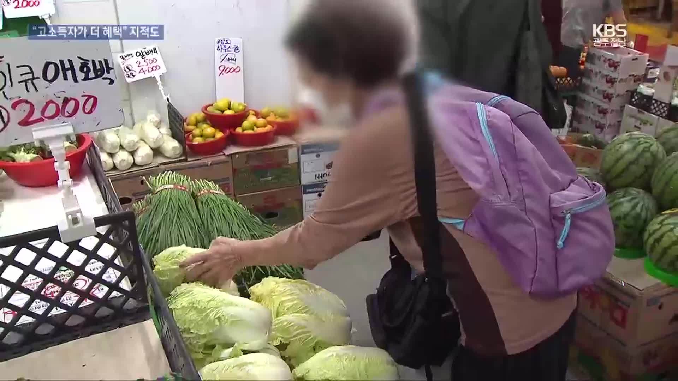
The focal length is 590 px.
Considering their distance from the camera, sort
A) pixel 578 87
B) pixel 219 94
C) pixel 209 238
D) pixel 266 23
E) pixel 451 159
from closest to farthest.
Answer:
pixel 266 23
pixel 451 159
pixel 219 94
pixel 209 238
pixel 578 87

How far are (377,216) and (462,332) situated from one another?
0.30m

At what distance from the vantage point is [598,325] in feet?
5.79

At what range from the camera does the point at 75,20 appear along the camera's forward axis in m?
0.73

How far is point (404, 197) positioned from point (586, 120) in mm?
2337

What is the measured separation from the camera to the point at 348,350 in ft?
2.84

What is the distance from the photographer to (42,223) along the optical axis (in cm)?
120

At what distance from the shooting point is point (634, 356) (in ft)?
5.51

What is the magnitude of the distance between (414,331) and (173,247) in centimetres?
47

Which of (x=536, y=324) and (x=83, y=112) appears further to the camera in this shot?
(x=536, y=324)

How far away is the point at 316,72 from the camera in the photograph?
422 mm

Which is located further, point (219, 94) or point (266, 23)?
point (219, 94)

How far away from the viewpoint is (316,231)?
0.87 m

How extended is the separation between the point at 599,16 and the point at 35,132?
2.31 metres

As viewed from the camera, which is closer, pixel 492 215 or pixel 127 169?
pixel 492 215

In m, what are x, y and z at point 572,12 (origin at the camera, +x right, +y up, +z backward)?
(1.01, 0.77, -2.56)

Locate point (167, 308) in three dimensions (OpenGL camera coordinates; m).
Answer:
(-0.23, -0.16, -0.78)

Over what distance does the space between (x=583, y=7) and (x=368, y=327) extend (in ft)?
6.37

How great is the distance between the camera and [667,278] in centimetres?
160

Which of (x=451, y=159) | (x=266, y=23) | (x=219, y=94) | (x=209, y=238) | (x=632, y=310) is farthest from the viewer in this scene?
(x=632, y=310)

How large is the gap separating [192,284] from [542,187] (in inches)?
22.5

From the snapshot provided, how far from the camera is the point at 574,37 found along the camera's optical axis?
2672 mm

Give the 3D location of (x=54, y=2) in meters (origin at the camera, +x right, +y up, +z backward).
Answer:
(-0.50, 0.33, -1.03)
